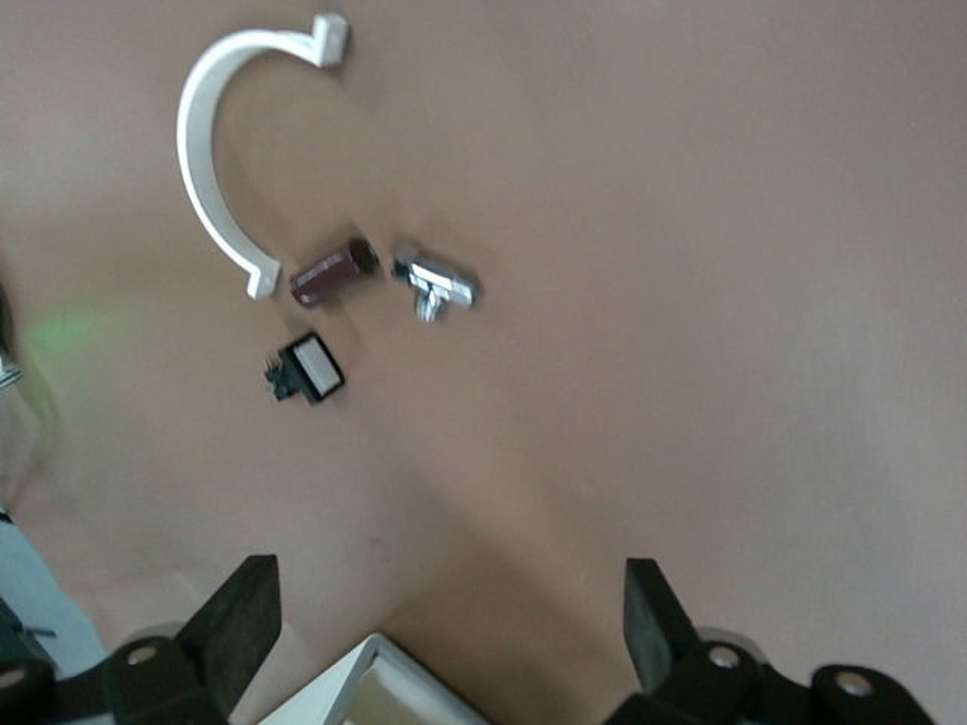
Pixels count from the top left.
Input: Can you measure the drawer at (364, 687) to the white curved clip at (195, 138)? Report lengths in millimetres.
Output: approx 504 millimetres
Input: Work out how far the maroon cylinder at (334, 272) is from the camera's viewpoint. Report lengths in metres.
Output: 0.404 metres or so.
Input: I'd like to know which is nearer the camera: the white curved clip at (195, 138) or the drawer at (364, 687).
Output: It's the white curved clip.
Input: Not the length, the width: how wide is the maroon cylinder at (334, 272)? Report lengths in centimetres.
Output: About 2.6 centimetres across.
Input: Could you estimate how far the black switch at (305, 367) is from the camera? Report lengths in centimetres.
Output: That's 44.1 centimetres.
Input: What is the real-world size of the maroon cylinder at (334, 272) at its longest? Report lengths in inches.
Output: It's about 2.6 inches long.
